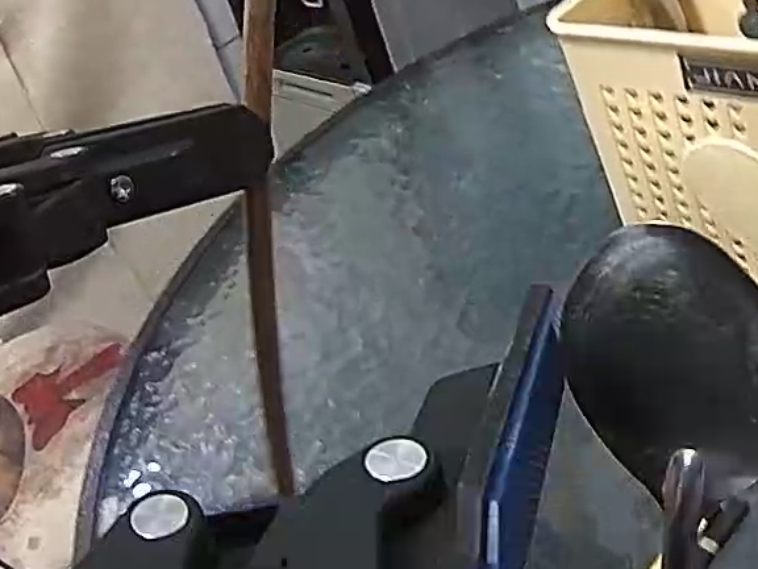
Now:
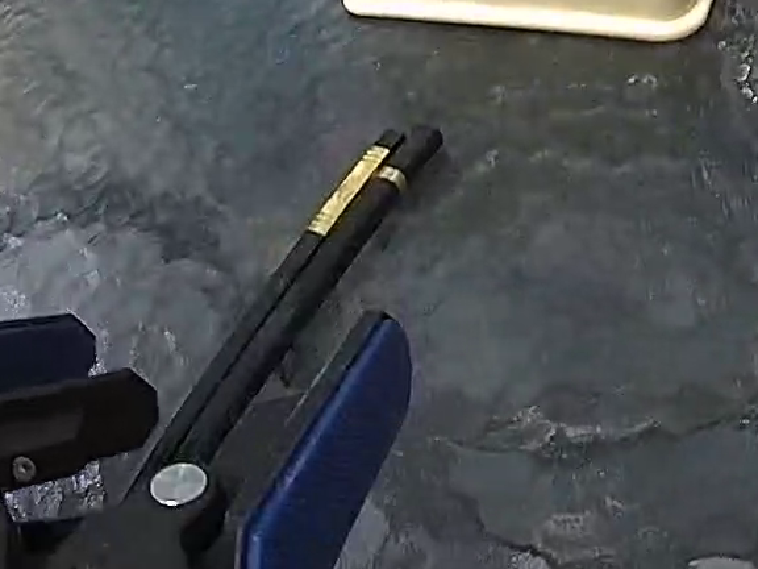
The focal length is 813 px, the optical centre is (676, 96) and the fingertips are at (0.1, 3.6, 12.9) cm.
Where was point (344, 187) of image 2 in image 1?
[672, 551]
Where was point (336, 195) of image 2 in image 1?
[663, 556]
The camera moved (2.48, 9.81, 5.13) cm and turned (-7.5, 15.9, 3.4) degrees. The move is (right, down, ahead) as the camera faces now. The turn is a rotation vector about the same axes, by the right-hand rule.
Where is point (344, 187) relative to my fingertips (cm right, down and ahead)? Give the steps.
Same point in image 1: (672, 551)
Lens distortion: too large to triangulate
Depth by eye ≈ 20.2 cm
Right of the camera ≈ -8.8 cm
Down from the camera ≈ 2.4 cm
From the fingertips = (right, down, depth) - fingertips = (-8.8, 2.4, 20.2) - (0.1, 3.6, 12.9) = (-8.9, -1.2, 7.3) cm
Is that point where the fingertips would close? no
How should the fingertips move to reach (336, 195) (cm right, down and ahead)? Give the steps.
Same point in image 1: (663, 556)
Lens distortion: too large to triangulate
Depth by eye ≈ 20.1 cm
Right of the camera ≈ -9.0 cm
Down from the camera ≈ 2.6 cm
From the fingertips = (right, down, depth) - fingertips = (-9.0, 2.6, 20.1) - (0.1, 3.6, 12.9) = (-9.1, -1.0, 7.2) cm
Is that point where the fingertips would close? no
